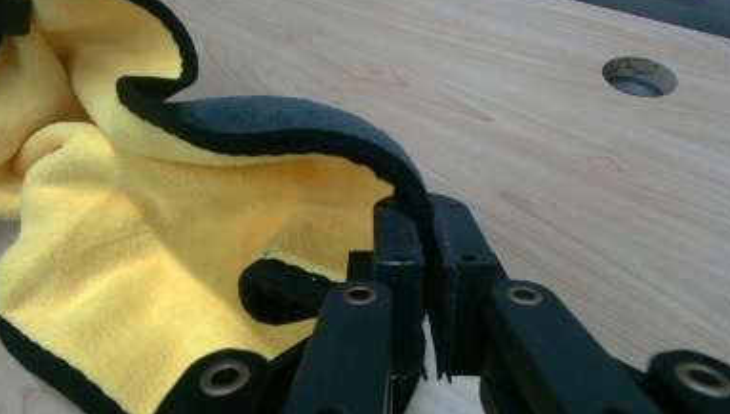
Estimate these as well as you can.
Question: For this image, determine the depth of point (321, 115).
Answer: 4.5 inches

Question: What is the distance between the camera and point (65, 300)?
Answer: 8.1 inches

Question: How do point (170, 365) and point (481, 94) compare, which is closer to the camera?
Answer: point (170, 365)

